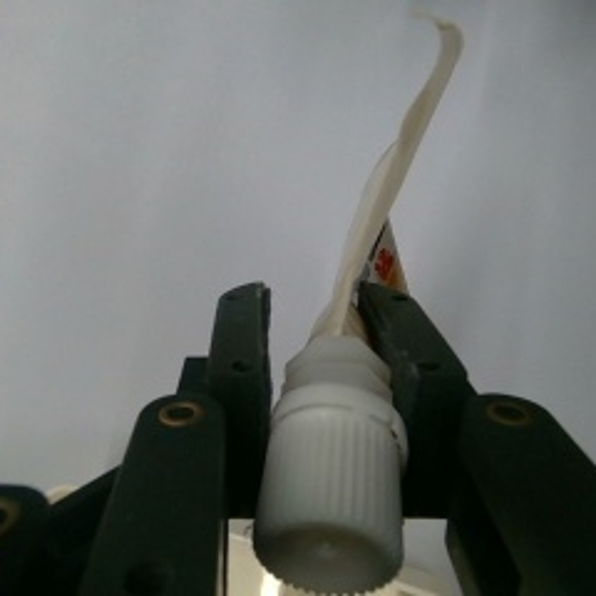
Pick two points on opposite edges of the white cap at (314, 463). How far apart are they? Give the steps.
True size ≈ 1.9 cm
Edges: (267, 461), (401, 467)
Size in pixels = sqrt((401 - 267)^2 + (467 - 461)^2) = 134 px
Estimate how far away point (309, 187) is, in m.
0.320
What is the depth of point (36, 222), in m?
0.373
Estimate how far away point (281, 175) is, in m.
0.326
